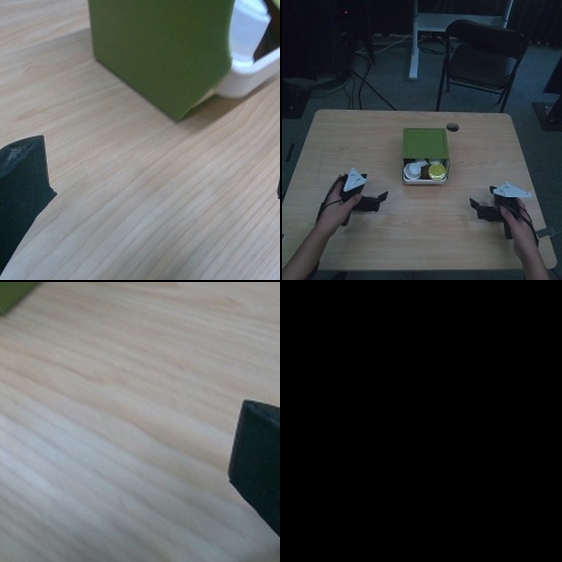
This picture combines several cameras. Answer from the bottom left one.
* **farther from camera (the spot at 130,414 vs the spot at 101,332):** The spot at 101,332.
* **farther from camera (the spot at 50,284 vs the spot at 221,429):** The spot at 50,284.
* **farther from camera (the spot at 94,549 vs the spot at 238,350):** The spot at 238,350.
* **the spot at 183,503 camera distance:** 0.144 meters.
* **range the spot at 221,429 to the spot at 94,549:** 0.076 meters.
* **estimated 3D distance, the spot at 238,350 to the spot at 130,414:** 0.072 meters.
